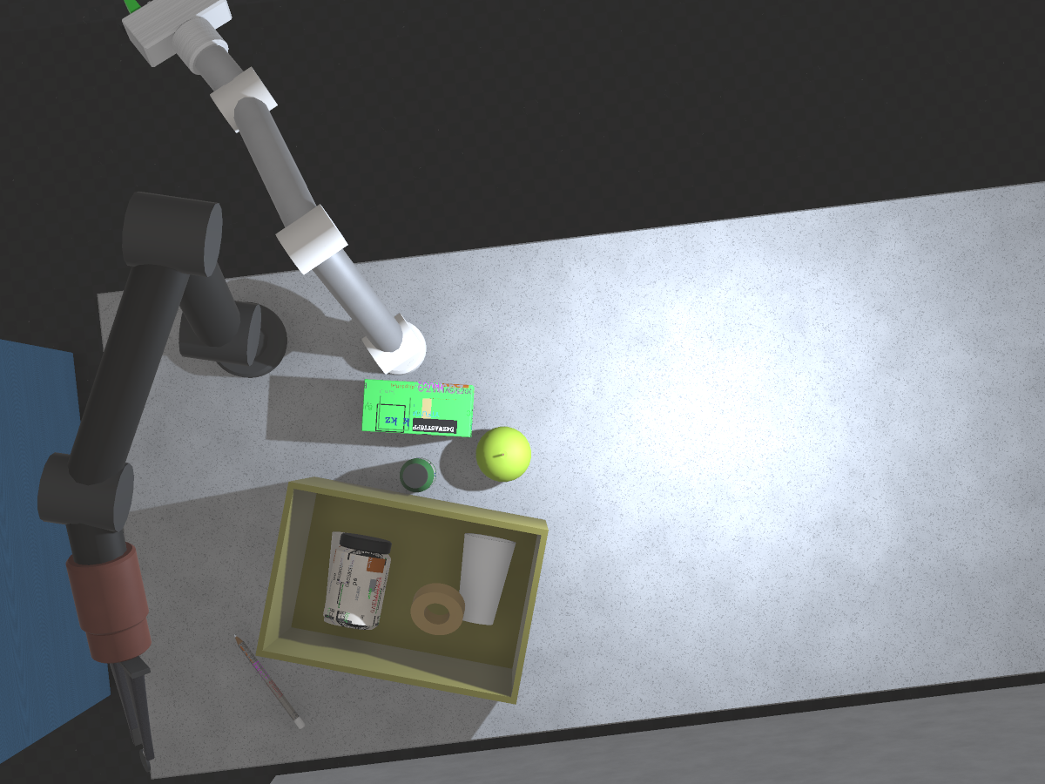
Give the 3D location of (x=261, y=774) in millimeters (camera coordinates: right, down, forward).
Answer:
(-485, 712, 2895)

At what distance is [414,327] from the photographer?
1957 millimetres

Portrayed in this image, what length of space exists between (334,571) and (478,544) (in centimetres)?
18.1

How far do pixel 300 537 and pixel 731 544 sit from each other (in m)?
0.544

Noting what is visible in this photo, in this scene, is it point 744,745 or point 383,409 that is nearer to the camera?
point 383,409

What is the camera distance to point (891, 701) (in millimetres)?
2899

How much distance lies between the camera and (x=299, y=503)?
183.5 centimetres

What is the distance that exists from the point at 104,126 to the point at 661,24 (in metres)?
1.068

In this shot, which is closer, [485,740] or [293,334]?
[293,334]

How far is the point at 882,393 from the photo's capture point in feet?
6.521

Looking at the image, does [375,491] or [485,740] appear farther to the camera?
[485,740]

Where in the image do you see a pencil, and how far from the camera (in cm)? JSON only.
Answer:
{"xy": [270, 683], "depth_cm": 196.8}

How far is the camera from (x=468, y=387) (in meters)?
1.910

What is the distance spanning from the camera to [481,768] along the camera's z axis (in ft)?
8.984

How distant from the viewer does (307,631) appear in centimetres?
196.2

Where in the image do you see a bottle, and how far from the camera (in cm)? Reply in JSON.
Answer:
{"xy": [417, 475], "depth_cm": 189.7}

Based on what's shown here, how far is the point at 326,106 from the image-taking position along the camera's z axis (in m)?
2.931

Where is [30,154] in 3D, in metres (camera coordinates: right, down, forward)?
(-0.927, -0.447, 2.928)

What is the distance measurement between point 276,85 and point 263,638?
1.462m
